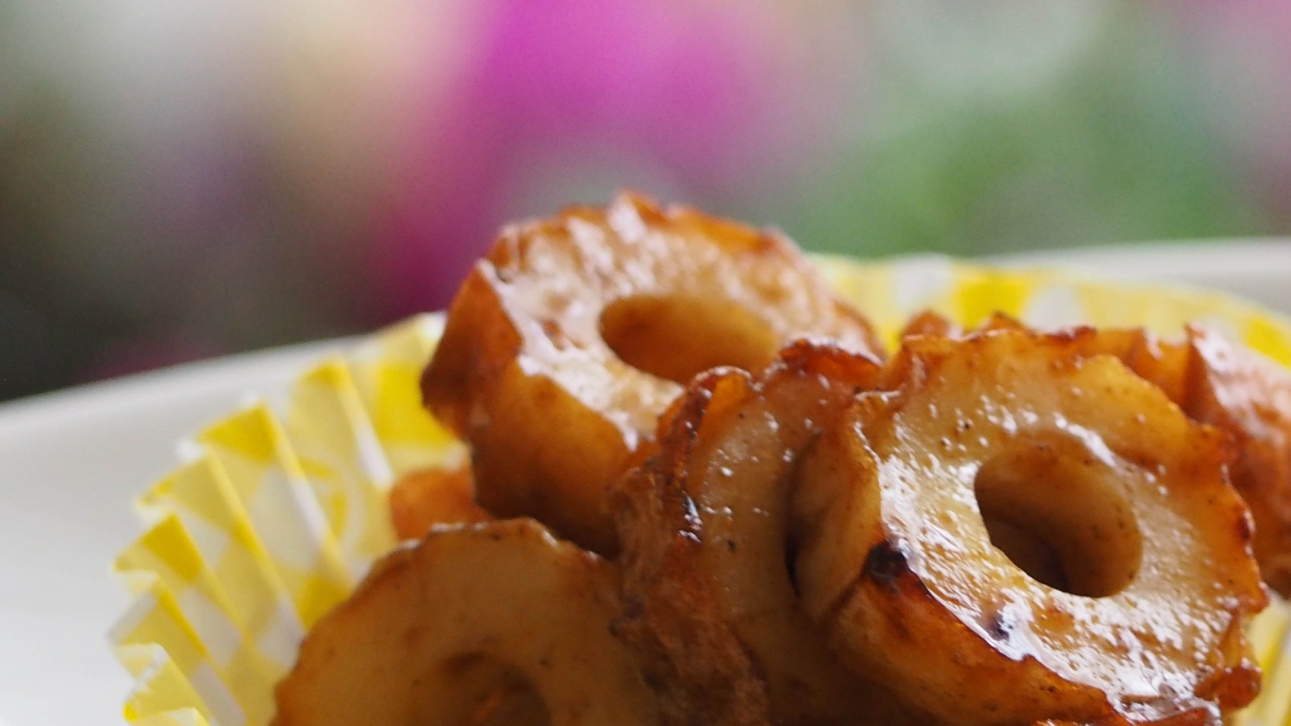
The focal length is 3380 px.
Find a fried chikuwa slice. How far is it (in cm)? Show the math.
Position in the image: (1049, 504)
Opposite edges: (803, 462), (1246, 614)
Apparent span = sqrt((1246 - 803)^2 + (614 - 462)^2) = 468 px
True span ≈ 2.4 cm
Depth = focal length * true span / apparent span = 3380 * 2.4 / 468 = 17.3 cm
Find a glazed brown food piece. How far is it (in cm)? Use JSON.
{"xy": [746, 590], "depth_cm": 17.2}
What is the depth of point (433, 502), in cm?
20.5
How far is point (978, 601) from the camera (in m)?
0.170
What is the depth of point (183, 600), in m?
0.202
